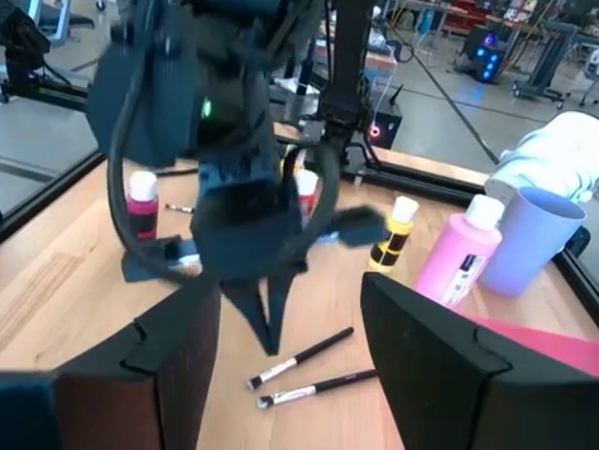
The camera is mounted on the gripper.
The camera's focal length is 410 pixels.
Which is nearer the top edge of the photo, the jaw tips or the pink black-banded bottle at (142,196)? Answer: The pink black-banded bottle at (142,196).
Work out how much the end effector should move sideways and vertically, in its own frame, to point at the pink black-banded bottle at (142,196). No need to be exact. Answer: Left: 13 centimeters and down: 7 centimeters.
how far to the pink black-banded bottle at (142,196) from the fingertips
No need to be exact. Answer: 35 centimeters.
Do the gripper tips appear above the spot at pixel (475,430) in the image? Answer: Yes.
